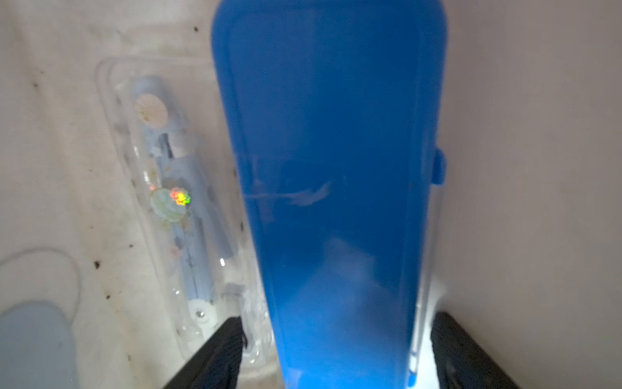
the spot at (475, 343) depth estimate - 77 mm
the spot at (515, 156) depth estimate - 69 mm
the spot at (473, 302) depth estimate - 91 mm
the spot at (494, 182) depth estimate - 74 mm
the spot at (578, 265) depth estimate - 68 mm
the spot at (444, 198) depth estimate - 85 mm
